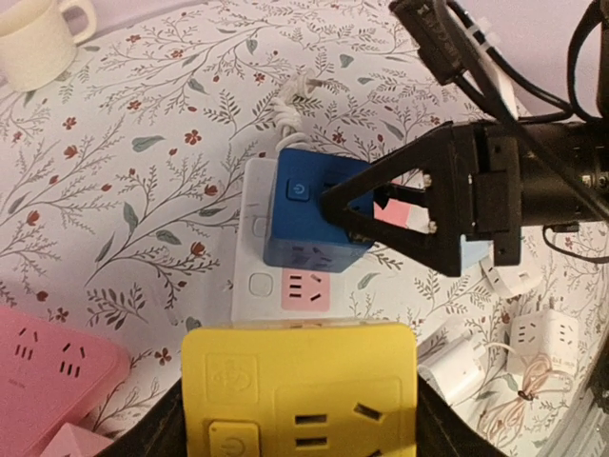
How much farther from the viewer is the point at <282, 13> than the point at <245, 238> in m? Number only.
0.163
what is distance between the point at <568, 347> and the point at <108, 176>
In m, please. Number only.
0.445
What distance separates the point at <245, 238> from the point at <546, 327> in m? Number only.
0.266
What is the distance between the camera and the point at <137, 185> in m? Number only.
0.257
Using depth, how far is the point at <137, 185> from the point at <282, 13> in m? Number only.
0.315
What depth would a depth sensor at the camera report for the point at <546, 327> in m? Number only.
0.219
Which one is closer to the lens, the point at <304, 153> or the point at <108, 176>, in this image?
point at <304, 153>
